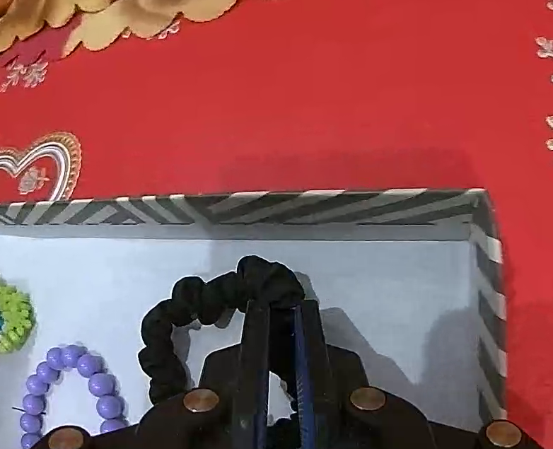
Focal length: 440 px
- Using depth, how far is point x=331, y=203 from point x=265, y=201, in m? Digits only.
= 0.018
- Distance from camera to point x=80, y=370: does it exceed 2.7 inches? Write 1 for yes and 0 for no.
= 1
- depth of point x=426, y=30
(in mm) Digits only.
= 162
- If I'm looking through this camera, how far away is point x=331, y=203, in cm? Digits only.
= 11.3
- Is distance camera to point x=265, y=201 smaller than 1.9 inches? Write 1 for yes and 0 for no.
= 0
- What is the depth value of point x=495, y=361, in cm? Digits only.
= 8.6
